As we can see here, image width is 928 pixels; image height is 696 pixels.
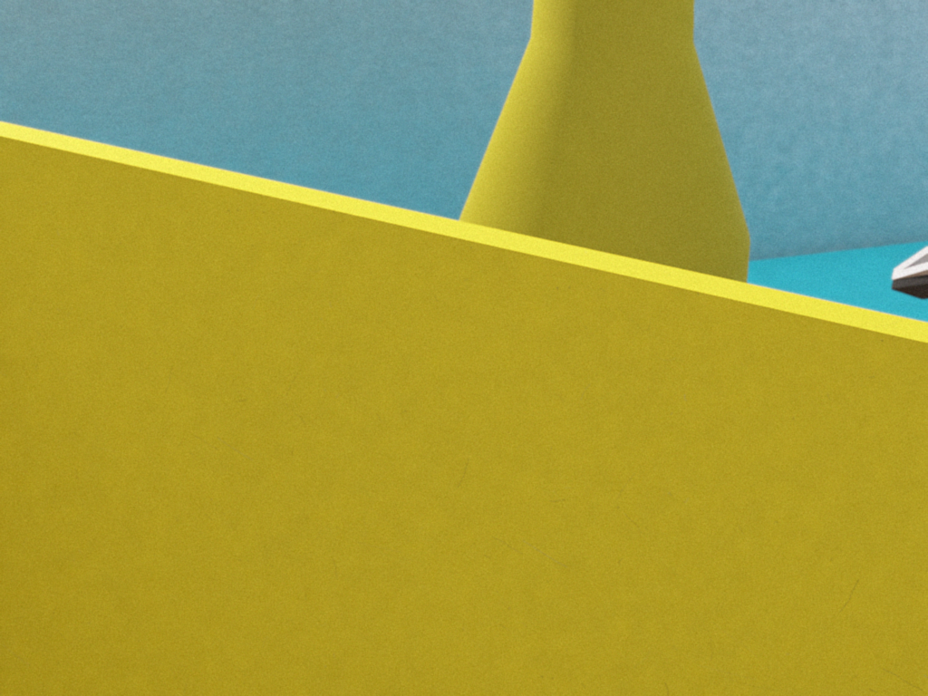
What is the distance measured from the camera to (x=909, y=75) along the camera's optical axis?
300.1 centimetres

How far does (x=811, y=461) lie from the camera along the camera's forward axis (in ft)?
0.66

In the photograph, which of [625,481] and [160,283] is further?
[160,283]

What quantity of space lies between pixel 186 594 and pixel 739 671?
10.3 centimetres

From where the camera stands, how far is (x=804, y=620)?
207 millimetres

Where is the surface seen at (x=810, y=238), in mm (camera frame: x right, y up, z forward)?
(630, 198, 3035)

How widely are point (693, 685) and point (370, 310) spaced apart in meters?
0.07

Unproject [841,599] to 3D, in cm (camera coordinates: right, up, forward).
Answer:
(4.6, -3.1, 20.3)

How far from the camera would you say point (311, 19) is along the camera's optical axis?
2.54 meters

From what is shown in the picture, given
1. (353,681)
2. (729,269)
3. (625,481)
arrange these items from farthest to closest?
(729,269), (353,681), (625,481)

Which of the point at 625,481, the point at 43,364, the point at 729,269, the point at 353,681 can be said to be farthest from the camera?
the point at 729,269

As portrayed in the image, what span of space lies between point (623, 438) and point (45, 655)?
14.0 cm

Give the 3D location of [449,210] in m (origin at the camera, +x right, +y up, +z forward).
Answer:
(-0.024, 0.225, 2.736)

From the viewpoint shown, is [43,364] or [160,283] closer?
[160,283]

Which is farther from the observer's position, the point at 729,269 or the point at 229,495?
the point at 729,269

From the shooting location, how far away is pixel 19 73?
240.0 cm

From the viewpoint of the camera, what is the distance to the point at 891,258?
9.939ft

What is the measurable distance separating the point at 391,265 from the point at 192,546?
0.07 meters

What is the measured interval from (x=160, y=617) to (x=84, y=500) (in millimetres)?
24

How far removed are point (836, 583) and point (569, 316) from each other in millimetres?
47

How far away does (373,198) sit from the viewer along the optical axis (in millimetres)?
2677

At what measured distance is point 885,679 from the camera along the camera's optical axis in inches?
7.99

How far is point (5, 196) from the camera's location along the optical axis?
0.28 m
